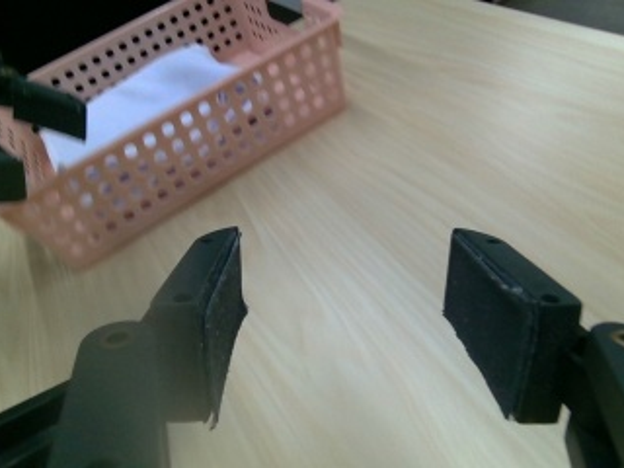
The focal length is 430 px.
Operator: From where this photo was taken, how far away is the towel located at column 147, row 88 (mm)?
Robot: About 420 mm from the camera.
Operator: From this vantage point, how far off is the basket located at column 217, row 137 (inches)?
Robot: 13.1 in.
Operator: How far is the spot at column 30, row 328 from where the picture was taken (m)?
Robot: The camera is 0.310 m from the spot at column 30, row 328.
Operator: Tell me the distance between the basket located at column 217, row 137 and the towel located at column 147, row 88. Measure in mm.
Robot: Roughly 144 mm in a straight line.
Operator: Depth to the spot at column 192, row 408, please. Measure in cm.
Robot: Close to 7.5 cm.
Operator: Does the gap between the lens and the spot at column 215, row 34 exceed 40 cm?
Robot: yes
